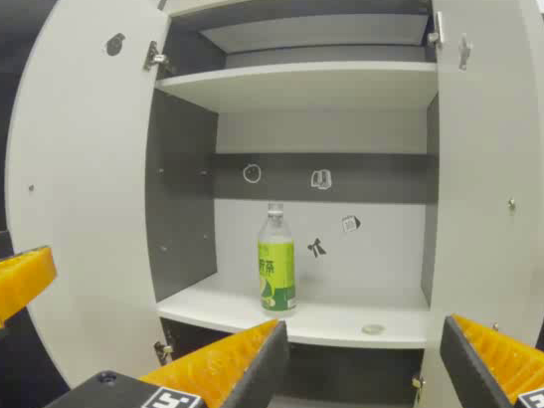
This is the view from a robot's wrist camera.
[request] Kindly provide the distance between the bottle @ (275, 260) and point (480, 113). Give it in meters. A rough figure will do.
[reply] 0.39 meters
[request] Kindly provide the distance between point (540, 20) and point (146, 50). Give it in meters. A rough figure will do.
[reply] 0.55 meters
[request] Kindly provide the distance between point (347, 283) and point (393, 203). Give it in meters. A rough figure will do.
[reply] 0.21 meters
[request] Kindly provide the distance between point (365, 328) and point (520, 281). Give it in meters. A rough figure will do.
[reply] 0.35 meters
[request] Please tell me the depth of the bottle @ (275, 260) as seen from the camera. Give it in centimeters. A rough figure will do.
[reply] 51 centimeters
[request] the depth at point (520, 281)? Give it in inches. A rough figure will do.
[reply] 5 inches
